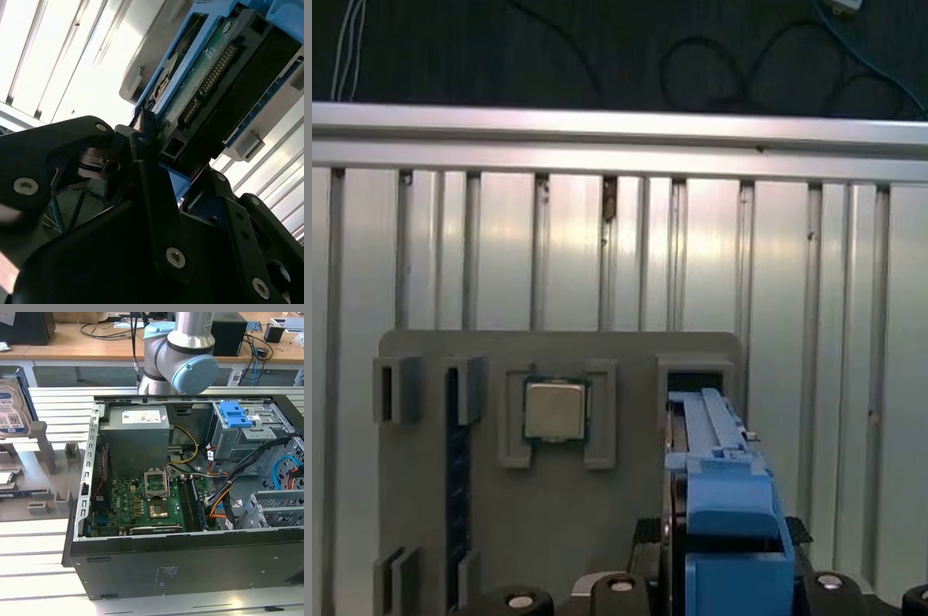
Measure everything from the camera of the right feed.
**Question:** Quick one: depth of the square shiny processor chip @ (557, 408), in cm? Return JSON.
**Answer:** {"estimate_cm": 32.5}

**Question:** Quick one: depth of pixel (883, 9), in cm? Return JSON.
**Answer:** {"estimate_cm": 114.9}

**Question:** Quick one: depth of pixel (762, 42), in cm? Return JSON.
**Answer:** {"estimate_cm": 117.0}

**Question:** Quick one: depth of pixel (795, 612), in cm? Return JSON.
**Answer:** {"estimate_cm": 11.2}

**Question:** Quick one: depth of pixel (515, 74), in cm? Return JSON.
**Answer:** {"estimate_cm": 121.6}

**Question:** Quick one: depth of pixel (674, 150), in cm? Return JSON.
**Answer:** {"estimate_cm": 34.4}

